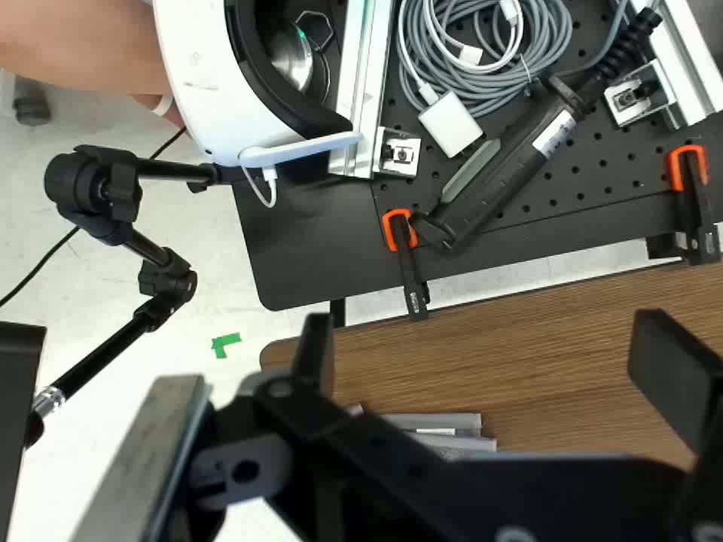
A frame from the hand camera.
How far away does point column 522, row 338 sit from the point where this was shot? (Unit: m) 0.55 m
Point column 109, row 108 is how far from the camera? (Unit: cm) 139 cm
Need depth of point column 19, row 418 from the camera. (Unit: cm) 29 cm
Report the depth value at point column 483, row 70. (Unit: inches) 18 in
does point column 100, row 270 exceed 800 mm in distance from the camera yes
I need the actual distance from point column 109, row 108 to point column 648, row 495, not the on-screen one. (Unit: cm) 152 cm
